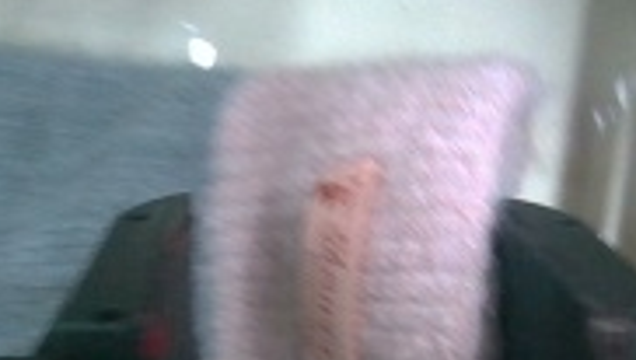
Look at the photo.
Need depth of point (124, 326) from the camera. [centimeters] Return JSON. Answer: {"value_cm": 7.3}
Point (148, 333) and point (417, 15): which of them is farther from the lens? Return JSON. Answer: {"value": "point (417, 15)"}
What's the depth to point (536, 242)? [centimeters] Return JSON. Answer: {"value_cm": 9.0}
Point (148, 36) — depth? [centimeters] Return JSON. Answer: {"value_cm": 17.1}
